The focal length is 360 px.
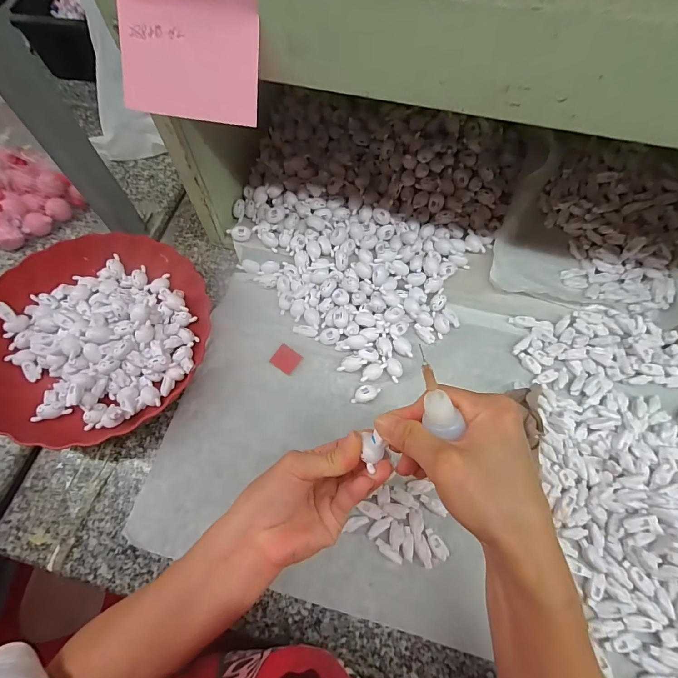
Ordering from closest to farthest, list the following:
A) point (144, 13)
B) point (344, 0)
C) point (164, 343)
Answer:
point (344, 0)
point (144, 13)
point (164, 343)

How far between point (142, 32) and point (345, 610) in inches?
18.98

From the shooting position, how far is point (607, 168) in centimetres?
49.1

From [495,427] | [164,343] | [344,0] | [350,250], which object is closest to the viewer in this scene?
[495,427]

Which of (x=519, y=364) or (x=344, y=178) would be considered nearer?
(x=519, y=364)

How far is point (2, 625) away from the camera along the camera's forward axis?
53.1cm

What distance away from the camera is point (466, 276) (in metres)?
0.468

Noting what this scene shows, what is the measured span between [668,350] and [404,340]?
295 millimetres

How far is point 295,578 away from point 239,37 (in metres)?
0.432

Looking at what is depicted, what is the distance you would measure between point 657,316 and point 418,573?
1.270ft

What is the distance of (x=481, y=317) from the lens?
447mm

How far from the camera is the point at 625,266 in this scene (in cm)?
44.5

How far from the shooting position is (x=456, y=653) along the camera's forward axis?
30.8 centimetres

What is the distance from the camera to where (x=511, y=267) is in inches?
17.73

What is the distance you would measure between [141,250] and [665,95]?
1.618 ft

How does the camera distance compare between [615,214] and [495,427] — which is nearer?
[495,427]

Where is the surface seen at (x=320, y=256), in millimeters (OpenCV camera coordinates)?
(-23, -102, 461)

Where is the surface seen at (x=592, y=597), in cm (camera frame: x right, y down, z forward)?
(22.8, 23.3, 32.2)

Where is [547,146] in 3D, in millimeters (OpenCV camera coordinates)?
(267, -246, 479)

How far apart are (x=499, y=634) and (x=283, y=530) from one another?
0.149 meters

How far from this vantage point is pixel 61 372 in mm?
391

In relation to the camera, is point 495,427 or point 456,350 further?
point 456,350

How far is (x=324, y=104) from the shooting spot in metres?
0.527
